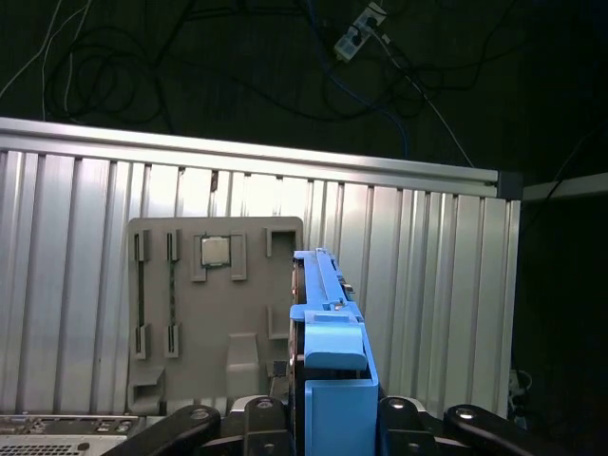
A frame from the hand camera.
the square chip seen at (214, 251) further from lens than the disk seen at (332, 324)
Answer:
Yes.
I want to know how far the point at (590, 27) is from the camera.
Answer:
149.5 centimetres.
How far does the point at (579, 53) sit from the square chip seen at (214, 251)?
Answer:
175.5 centimetres.
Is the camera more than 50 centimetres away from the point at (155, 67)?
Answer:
Yes.
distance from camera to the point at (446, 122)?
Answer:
139.9 centimetres.
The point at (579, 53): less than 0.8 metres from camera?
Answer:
No.
